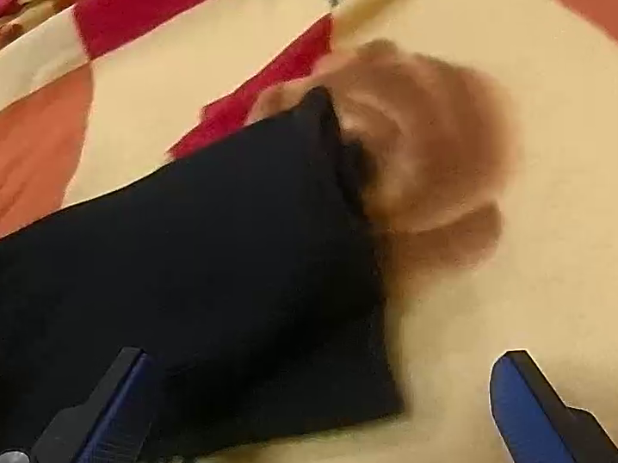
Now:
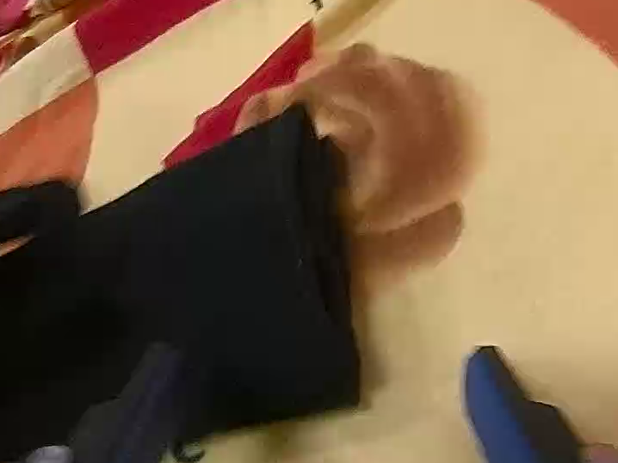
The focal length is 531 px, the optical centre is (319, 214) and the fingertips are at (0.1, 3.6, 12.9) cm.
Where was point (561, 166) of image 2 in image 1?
[601, 171]
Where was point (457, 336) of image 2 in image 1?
[496, 344]
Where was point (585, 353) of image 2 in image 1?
out of view
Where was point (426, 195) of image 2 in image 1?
[460, 196]
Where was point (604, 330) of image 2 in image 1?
out of view
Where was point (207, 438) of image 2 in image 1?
[224, 451]
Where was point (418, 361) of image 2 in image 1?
[457, 371]
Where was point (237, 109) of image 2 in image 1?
[251, 100]
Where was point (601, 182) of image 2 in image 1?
out of view
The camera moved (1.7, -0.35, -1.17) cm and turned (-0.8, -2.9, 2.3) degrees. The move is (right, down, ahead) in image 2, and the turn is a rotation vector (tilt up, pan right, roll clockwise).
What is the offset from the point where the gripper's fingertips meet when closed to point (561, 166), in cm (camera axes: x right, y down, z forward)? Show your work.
In image 1: (601, 171)
Lens distortion: too large to triangulate
Depth: about 14.8 cm
Right of the camera: about 7.3 cm
Down from the camera: about -1.4 cm
Offset = (right, down, depth) - fingertips = (7.3, -1.4, 14.8) - (0.1, 3.6, 12.9) = (7.2, -5.0, 1.9) cm
Is that point where the fingertips would close? no
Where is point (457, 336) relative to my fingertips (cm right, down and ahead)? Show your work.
In image 1: (496, 344)
Lens distortion: too large to triangulate
Depth: about 13.9 cm
Right of the camera: about 3.8 cm
Down from the camera: about 3.3 cm
Offset = (right, down, depth) - fingertips = (3.8, 3.3, 13.9) - (0.1, 3.6, 12.9) = (3.7, -0.3, 1.0) cm
Is that point where the fingertips would close? maybe
